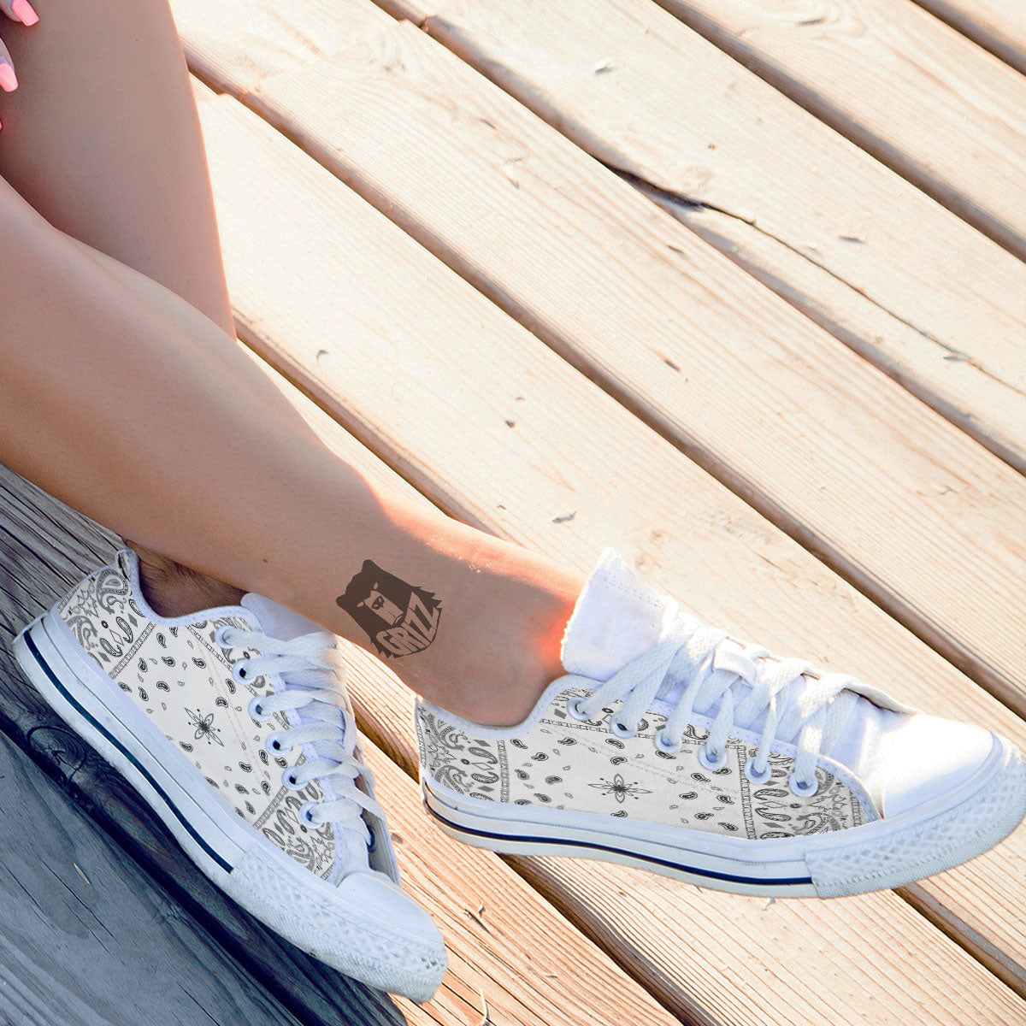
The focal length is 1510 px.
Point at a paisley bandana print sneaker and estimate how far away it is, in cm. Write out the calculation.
Position in the image: (242, 763)
Edges: (82, 584), (439, 981)
Apparent span = sqrt((439 - 82)**2 + (981 - 584)**2) = 534 px
Actual span ~ 23.5 cm
Depth = focal length * actual span / apparent span = 1510 * 23.5 / 534 = 66.5 cm
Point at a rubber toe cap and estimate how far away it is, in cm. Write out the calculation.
Position in the image: (398, 935)
Edges: (360, 872), (433, 995)
Apparent span = sqrt((433 - 360)**2 + (995 - 872)**2) = 143 px
Actual span ~ 6.1 cm
Depth = focal length * actual span / apparent span = 1510 * 6.1 / 143 = 64.4 cm
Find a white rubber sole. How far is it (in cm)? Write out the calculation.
Position in the image: (222, 827)
Edges: (16, 639), (426, 999)
Apparent span = sqrt((426 - 16)**2 + (999 - 639)**2) = 546 px
Actual span ~ 23.9 cm
Depth = focal length * actual span / apparent span = 1510 * 23.9 / 546 = 66.1 cm
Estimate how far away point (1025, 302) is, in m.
0.860
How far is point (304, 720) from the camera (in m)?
0.668
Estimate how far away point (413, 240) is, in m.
0.873
